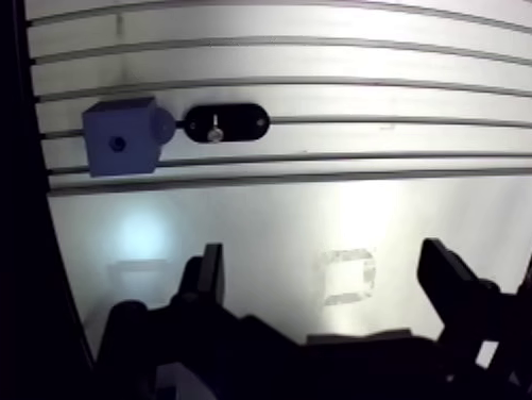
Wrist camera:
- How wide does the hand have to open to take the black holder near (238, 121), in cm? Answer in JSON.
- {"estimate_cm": 4.4}
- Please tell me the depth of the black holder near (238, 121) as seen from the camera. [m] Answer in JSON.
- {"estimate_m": 0.487}
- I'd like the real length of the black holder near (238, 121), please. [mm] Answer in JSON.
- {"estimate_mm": 111}
